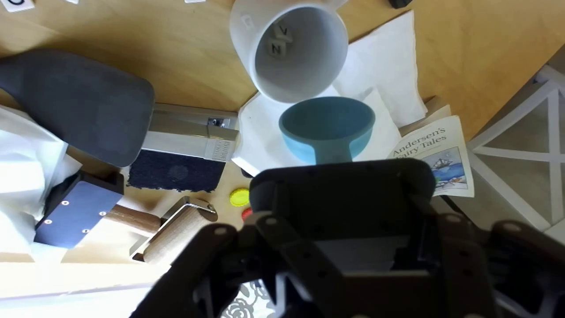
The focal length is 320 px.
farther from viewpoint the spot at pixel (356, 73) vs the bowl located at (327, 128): spot at pixel (356, 73)
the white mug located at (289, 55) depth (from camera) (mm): 307
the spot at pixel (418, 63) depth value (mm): 430
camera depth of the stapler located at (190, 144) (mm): 326
